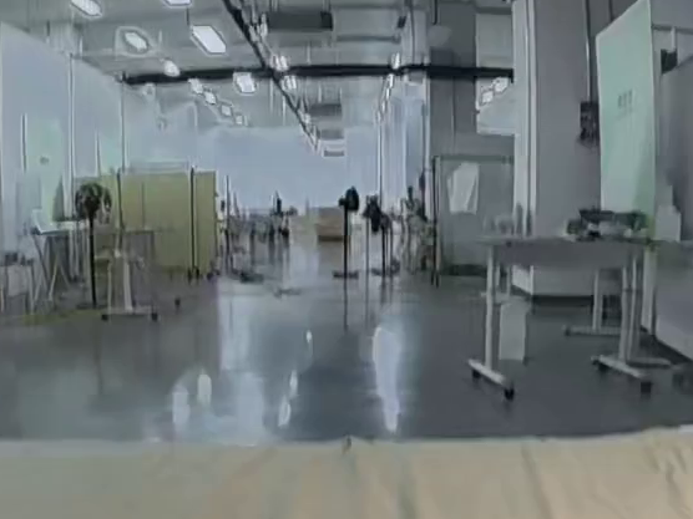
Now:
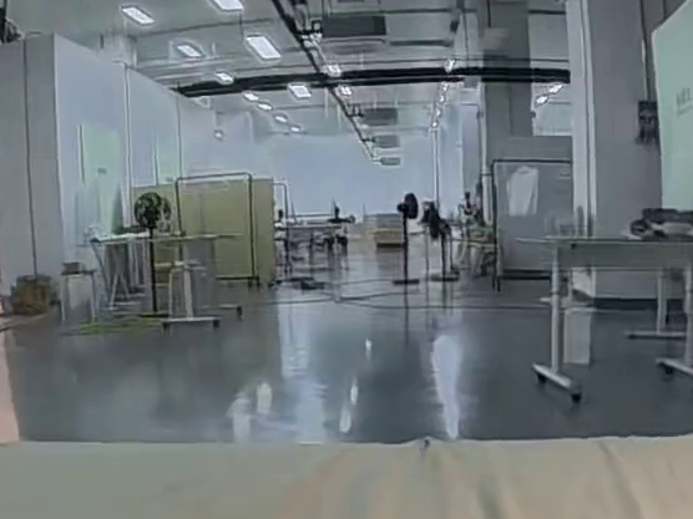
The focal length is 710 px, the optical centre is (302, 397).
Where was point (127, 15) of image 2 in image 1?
[75, 4]
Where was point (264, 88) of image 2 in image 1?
[210, 80]
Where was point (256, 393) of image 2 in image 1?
[195, 384]
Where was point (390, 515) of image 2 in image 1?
[308, 516]
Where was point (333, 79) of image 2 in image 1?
[279, 72]
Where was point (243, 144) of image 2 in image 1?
[186, 136]
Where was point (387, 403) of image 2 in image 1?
[324, 396]
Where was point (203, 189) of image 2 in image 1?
[145, 181]
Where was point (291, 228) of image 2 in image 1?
[232, 219]
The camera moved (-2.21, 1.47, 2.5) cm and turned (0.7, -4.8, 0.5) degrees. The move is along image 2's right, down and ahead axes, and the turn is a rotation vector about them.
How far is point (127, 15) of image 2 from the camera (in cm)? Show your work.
In image 1: (75, 4)
Lens distortion: too large to triangulate
Estimated depth: about 722.3 cm
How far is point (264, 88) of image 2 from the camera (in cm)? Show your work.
In image 1: (210, 80)
Lens distortion: too large to triangulate
Estimated depth: about 702.4 cm
